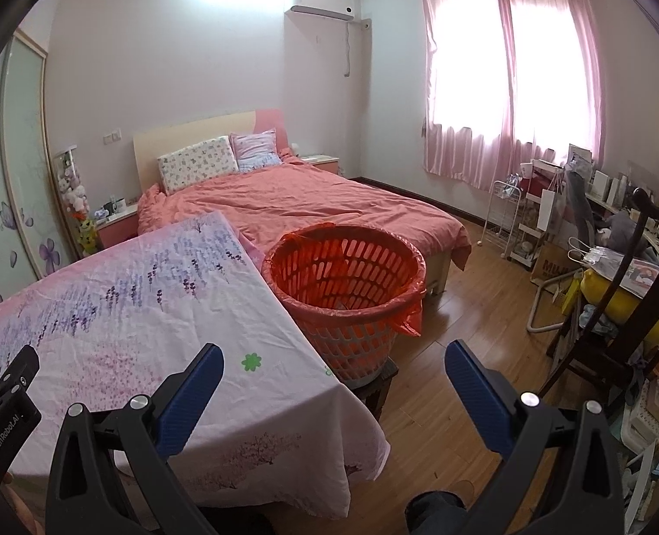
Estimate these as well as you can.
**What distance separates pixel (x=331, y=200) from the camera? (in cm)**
149.7

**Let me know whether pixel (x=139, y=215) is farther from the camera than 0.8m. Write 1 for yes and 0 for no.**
1

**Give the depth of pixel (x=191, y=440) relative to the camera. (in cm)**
18.7

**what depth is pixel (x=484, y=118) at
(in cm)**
184.0

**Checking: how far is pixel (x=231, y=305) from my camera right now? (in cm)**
35.2

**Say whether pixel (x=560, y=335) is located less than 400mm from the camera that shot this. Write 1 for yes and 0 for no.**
0

